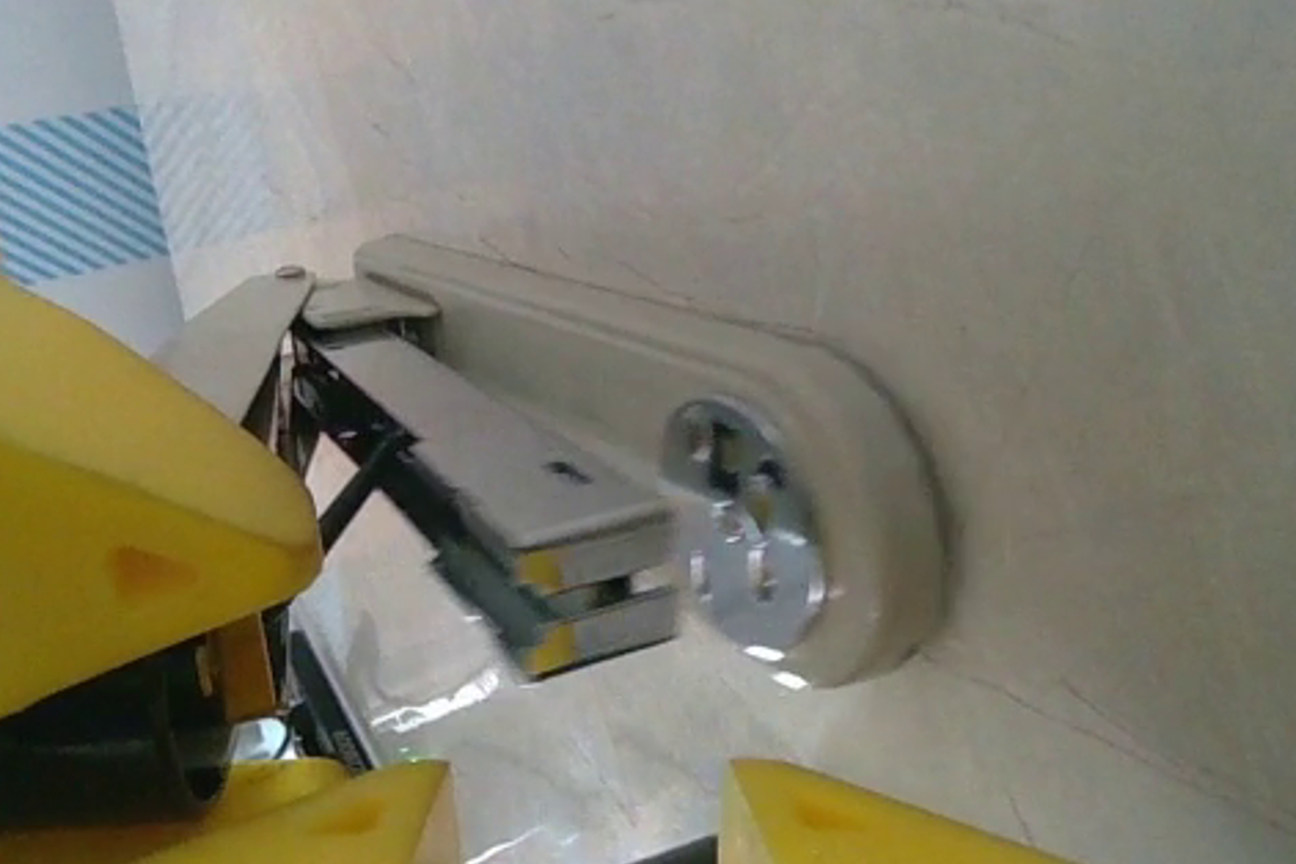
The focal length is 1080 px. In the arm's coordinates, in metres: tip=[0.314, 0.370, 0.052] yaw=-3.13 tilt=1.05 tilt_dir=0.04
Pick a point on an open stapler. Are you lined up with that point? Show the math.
Open stapler: pixel (802, 430)
Going straight down, the gripper lands at: (899, 670)
Offset right in the picture ≈ -0.015 m
Offset up in the picture ≈ 0.021 m
Picture right, in the arm's axes = (cos(yaw), sin(yaw)) = (cos(-3.13), sin(-3.13)) = (-1.000, -0.012)
Picture up, in the arm's axes = (-sin(yaw), cos(yaw)) = (0.012, -1.000)
Move = offset right × picture right + offset up × picture up = -0.015 × (-1.000, -0.012) + 0.021 × (0.012, -1.000) = (0.015, -0.021) m
Target = tip + move = (0.314, 0.370) + (0.015, -0.021) = (0.329, 0.349) m
Length of the move = √(0.015² + (-0.021)²) = 0.026 m
Lined up (within 0.02 m)? 0.026 ≥ 0.02, so no
